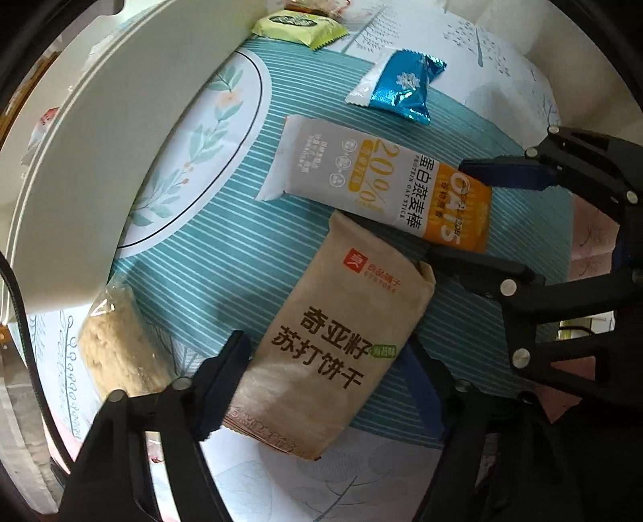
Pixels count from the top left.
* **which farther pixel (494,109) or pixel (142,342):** pixel (494,109)
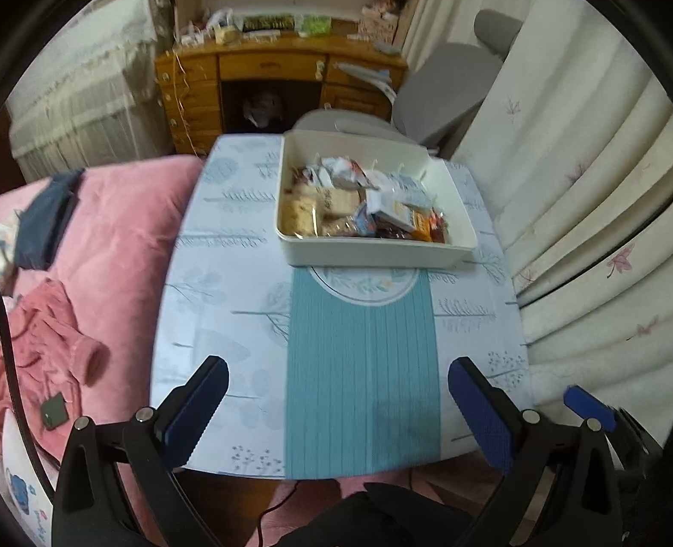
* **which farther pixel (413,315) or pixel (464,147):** pixel (464,147)
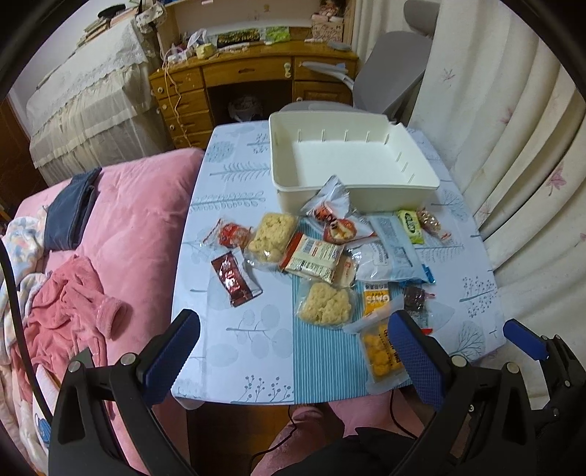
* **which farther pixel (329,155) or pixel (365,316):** pixel (329,155)
